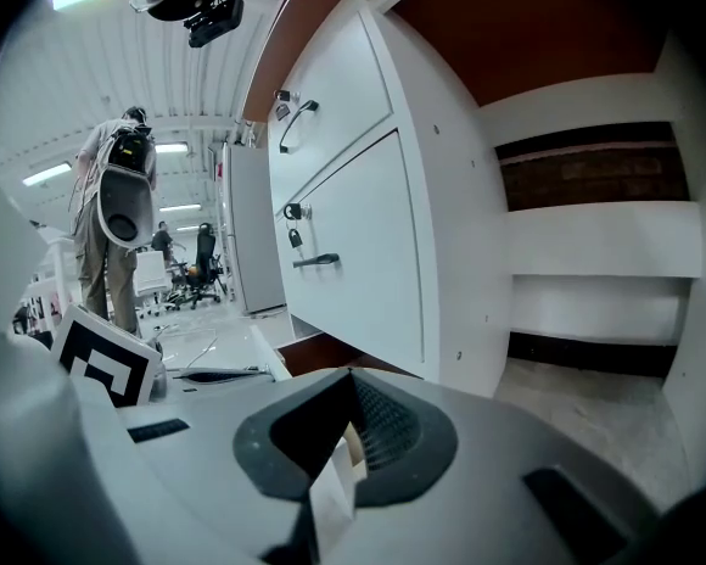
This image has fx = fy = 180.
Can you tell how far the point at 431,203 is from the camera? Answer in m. 0.101
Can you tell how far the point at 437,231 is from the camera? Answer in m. 0.106
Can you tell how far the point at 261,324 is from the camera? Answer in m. 1.167
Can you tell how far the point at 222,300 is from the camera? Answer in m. 2.423
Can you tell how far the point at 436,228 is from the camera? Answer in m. 0.104
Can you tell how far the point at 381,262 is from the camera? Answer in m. 0.142
